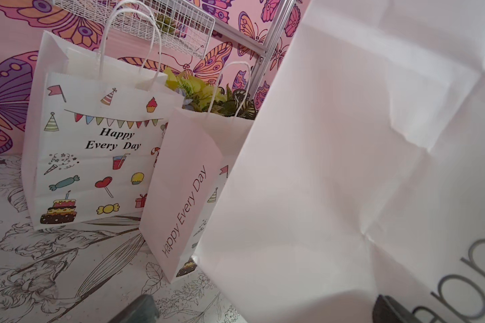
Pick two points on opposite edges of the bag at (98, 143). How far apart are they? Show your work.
True size ≈ 28.8 cm
Endpoints: (85, 220), (113, 59)
Apparent size = √((113 − 85)² + (220 − 59)²) = 163 px
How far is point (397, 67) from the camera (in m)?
0.089
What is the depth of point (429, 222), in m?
0.087
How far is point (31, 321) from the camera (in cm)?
29.8
